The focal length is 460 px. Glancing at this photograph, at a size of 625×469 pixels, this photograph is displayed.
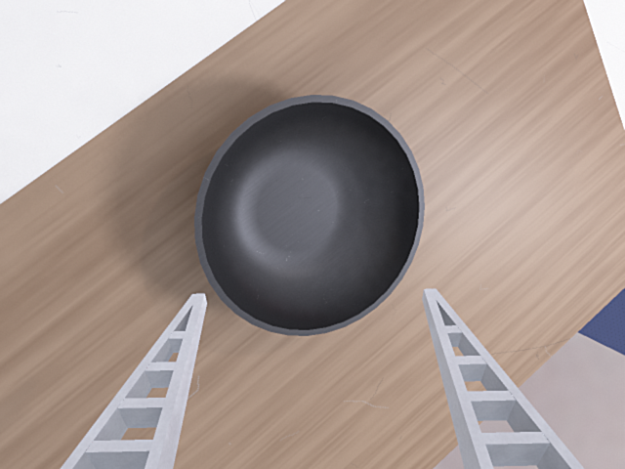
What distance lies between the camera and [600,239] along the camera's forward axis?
328 mm

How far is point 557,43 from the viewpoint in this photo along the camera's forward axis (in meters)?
0.275

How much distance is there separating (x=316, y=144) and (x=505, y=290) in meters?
0.169

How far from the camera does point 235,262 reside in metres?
0.223

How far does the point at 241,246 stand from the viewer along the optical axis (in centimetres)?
22.8

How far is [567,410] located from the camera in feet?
2.157

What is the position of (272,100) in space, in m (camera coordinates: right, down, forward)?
(-0.019, -0.065, 0.224)

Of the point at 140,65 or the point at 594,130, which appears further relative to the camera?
the point at 594,130

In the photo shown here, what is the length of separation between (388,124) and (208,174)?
3.31 inches

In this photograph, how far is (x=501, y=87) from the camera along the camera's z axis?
10.57 inches

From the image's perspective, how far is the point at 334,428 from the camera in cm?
28.4

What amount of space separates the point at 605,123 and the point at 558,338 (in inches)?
6.02

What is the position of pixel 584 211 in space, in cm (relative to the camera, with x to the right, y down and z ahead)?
(18.6, -1.6, 31.6)

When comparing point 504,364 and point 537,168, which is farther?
point 504,364

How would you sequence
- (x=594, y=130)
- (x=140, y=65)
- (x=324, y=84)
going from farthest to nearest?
(x=594, y=130)
(x=324, y=84)
(x=140, y=65)

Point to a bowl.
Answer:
[309,215]

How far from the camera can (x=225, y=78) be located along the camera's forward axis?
214 mm

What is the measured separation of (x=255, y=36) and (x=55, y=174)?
0.355 feet
